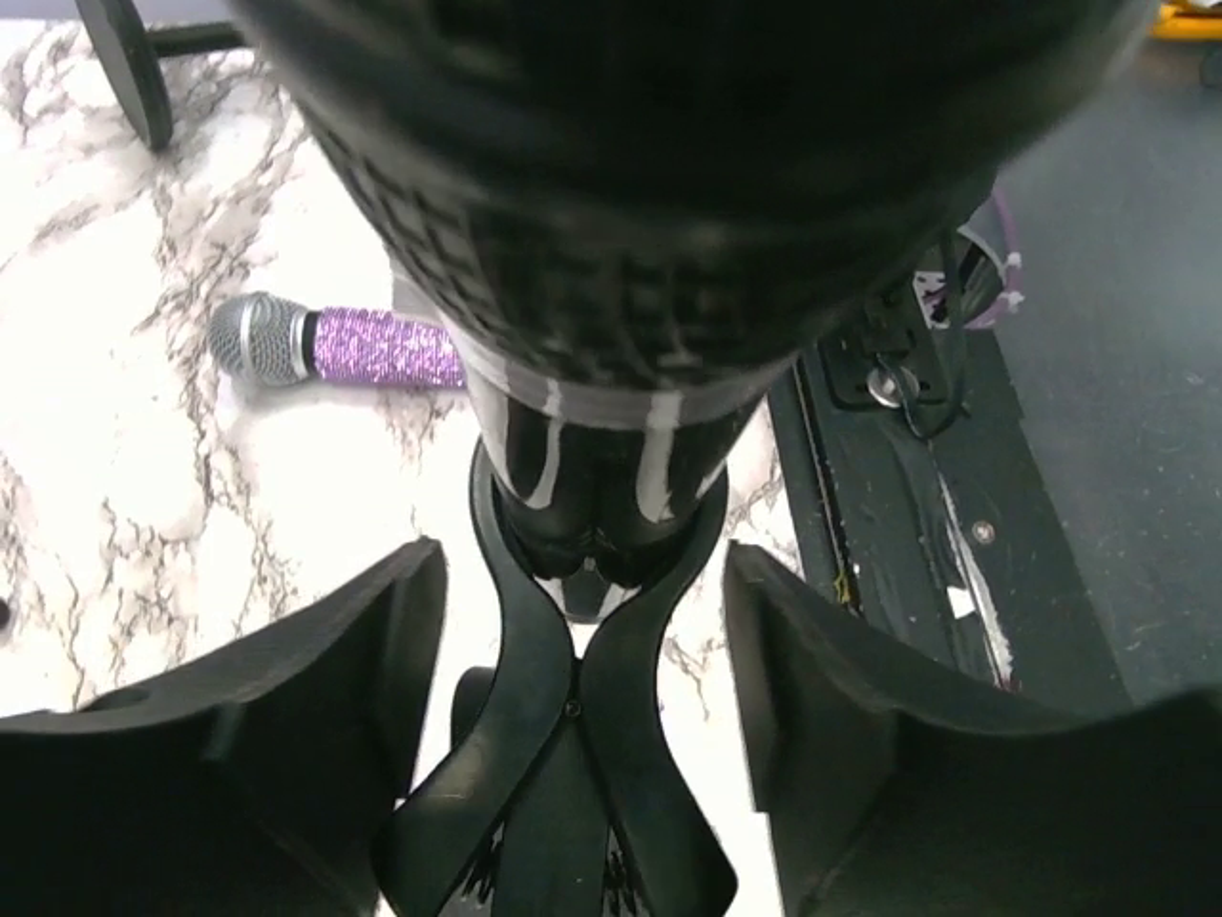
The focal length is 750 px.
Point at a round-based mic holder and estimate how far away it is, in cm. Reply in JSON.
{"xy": [128, 48], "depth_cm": 41.8}
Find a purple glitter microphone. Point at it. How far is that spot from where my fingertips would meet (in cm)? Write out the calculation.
Where the fingertips would meet: at (583, 563), depth ≈ 14.9 cm
Purple glitter microphone: at (264, 339), depth ≈ 37.9 cm
Ahead = object depth - fingertip depth = 37.9 - 14.9 = 23.0 cm
Right of the fingertips ≈ -17.3 cm
Down from the fingertips ≈ -8.4 cm
Distance = sqrt(ahead^2 + right^2 + down^2) = sqrt(23.0^2 + (-17.3)^2 + (-8.4)^2) = 30.0 cm
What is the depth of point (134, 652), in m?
0.344
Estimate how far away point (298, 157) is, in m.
0.502
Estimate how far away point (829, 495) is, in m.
0.411
